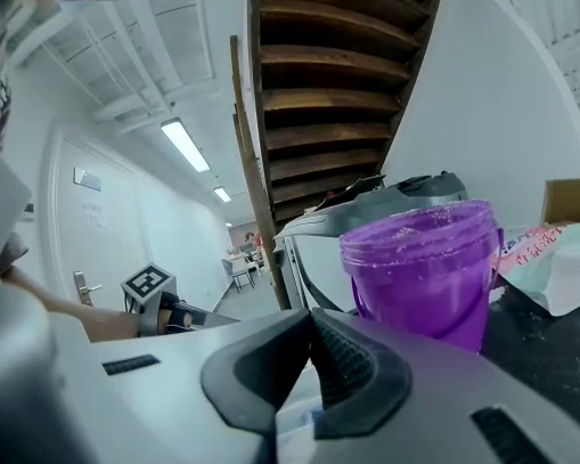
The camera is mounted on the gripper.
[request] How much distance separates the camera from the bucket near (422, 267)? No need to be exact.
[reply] About 10 cm.
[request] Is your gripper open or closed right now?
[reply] My gripper looks closed or very nearly closed, with its two black fingertips meeting at the far end.
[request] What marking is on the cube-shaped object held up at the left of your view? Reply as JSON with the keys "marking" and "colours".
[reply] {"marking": "square fiducial-style tag", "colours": ["black", "white"]}
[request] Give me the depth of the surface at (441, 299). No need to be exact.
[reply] About 9 cm.
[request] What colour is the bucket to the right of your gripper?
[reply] The bucket is purple.
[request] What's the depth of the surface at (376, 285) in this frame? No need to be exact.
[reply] About 13 cm.
